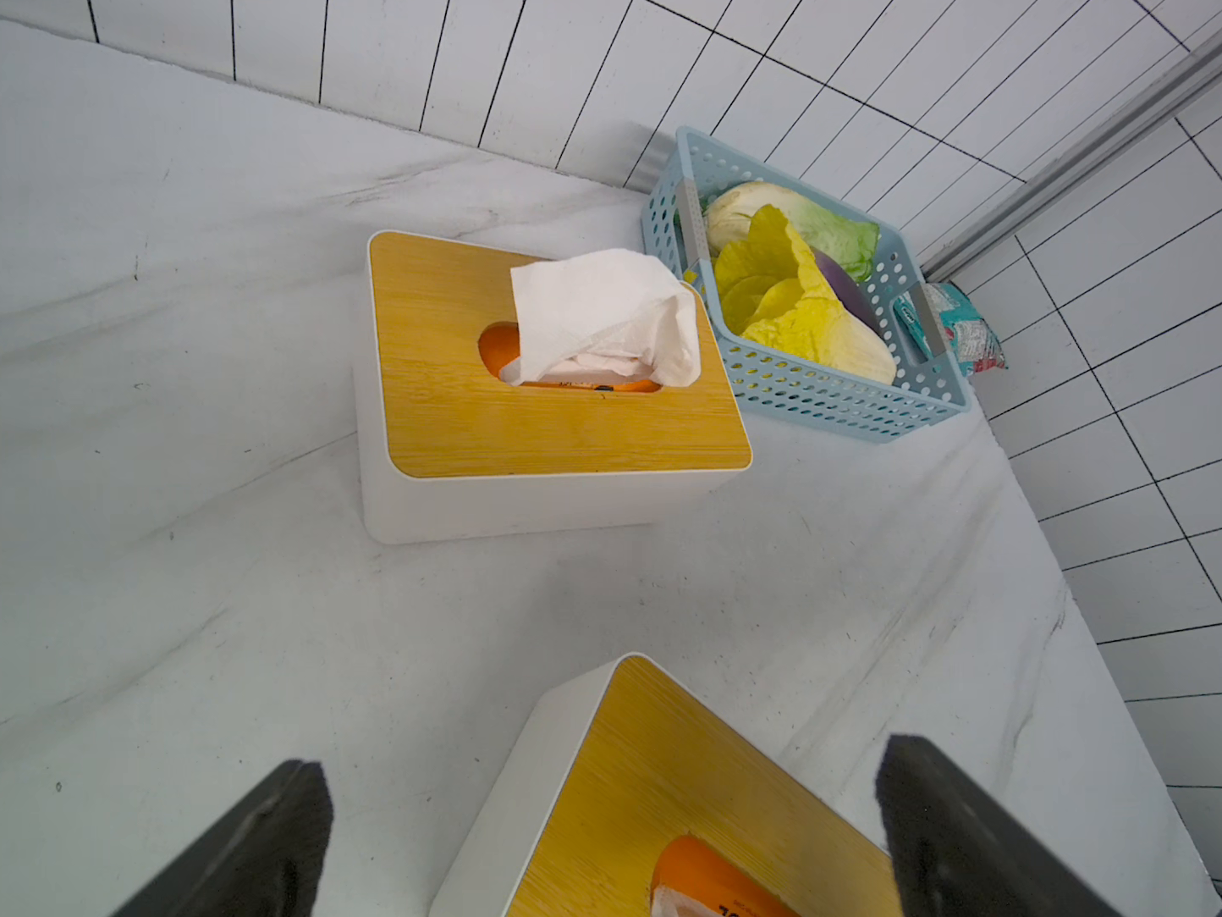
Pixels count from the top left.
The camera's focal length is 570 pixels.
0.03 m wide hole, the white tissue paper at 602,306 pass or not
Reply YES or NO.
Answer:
NO
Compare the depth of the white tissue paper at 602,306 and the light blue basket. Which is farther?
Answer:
the light blue basket
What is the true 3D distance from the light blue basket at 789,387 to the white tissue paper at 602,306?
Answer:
0.253 m
